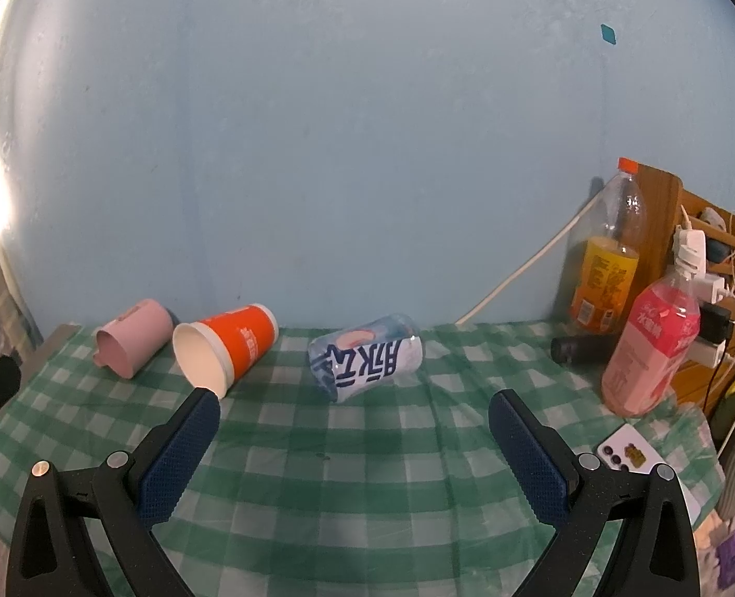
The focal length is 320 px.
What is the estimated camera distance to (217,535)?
6.97 inches

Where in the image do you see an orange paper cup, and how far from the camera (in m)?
(225, 342), 0.296 m

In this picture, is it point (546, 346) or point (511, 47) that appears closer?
point (511, 47)

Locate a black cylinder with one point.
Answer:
(578, 349)

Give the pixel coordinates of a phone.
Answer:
(628, 453)

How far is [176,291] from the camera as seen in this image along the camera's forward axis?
405 mm

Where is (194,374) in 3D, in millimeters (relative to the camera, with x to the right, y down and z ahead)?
(-197, 87, 320)

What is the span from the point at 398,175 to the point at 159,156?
0.30m

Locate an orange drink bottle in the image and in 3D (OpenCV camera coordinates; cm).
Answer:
(607, 256), at (31.5, -5.5, 32.9)

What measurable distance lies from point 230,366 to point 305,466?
0.12 metres

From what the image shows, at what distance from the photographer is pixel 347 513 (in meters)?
0.21

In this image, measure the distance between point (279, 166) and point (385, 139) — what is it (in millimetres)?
124

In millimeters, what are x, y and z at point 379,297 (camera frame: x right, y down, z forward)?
(16, -1, 427)

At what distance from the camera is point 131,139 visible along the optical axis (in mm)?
293

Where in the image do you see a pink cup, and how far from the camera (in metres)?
(132, 338), 0.308 metres

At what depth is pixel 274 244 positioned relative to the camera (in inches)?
15.10

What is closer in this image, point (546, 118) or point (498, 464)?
point (498, 464)

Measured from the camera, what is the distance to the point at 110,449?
0.729ft

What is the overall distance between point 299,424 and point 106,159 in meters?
0.43

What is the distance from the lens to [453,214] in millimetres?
377

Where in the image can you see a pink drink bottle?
(649,350)

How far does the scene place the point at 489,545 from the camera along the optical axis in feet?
0.58

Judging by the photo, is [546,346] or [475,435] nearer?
[475,435]
